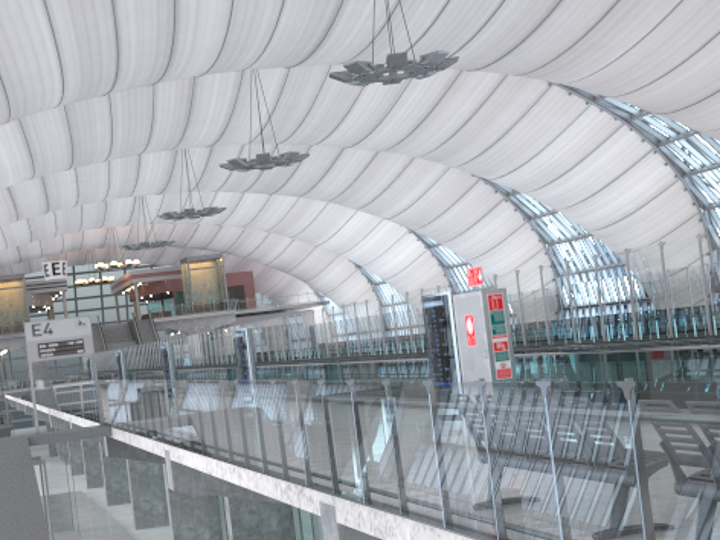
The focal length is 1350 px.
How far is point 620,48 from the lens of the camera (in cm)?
5151

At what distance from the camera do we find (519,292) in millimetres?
23310

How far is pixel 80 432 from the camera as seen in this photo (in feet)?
98.0

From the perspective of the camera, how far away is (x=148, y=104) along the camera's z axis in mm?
62098

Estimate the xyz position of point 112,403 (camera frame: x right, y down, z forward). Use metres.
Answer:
(-5.43, 2.92, 29.25)

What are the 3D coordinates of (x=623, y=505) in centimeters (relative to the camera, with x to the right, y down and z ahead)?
(134, 120, 696)

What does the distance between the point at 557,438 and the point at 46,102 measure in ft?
140

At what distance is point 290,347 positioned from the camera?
39.0m

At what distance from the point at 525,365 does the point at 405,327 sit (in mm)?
9721

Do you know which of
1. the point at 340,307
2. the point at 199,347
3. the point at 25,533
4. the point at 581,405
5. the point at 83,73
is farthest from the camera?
the point at 199,347

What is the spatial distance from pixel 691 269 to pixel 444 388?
9.58m

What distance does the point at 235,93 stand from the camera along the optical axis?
63269 mm

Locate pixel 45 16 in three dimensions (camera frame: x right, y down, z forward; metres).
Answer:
(-9.83, -7.92, 42.05)

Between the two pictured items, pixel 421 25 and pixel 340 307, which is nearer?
pixel 340 307

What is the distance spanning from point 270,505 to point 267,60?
2272cm

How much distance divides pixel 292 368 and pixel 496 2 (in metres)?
20.3

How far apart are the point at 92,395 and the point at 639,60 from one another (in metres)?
27.7

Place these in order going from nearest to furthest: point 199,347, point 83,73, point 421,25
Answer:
point 83,73, point 421,25, point 199,347

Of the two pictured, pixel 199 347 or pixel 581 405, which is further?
pixel 199 347

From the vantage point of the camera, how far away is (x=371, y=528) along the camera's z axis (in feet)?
37.1

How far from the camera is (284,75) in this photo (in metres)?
62.9

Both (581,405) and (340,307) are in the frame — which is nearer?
(581,405)

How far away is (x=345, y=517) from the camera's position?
12054 mm
